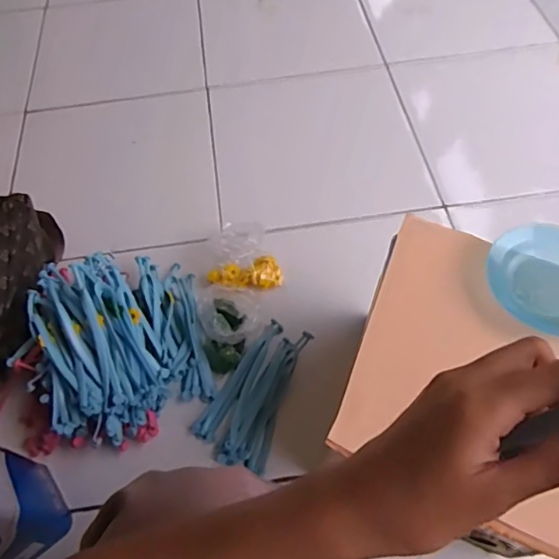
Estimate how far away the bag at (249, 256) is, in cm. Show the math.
Edge pixels: (206, 276), (283, 276)
Physical size ≈ 12.7 cm
Size in pixels = 283 - 206 = 77 px
Focal length ≈ 520 px
Depth = focal length × physical size / size in pixels = 520 × 12.7 / 77 = 85.8 cm
